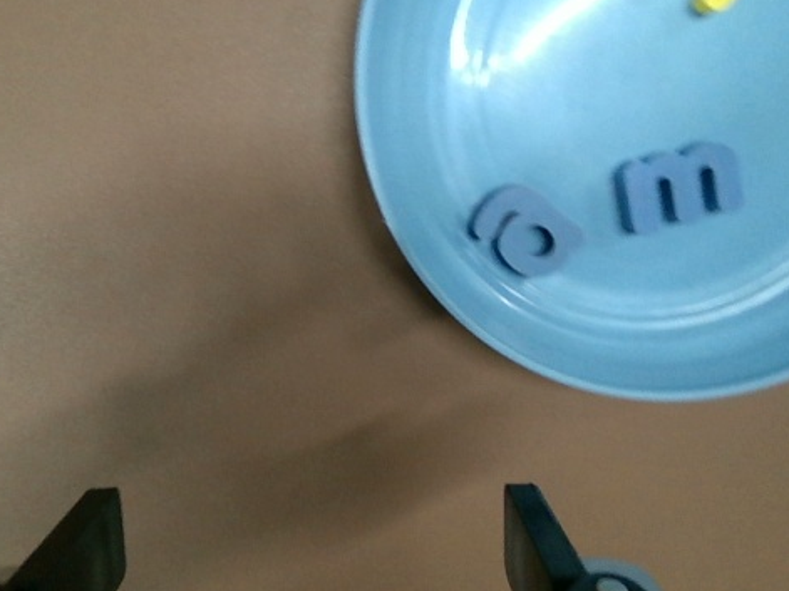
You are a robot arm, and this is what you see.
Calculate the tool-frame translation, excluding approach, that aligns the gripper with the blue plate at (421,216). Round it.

It's 1 inch to the right and 3 inches up.

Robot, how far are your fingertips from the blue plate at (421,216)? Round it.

Something like 3 inches.

